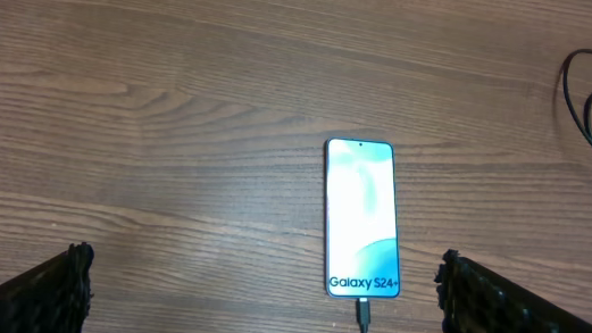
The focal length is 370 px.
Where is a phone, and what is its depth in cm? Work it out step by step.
Position in the image: (363, 248)
Opposite edges: (361, 139), (363, 296)
Size in pixels = √((363 − 361)² + (296 − 139)²) = 157 px
True size ≈ 15.6 cm
Depth = focal length × true size / size in pixels = 370 × 15.6 / 157 = 36.8 cm
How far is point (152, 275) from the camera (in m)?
0.332
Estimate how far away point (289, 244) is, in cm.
36.1
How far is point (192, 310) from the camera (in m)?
0.330
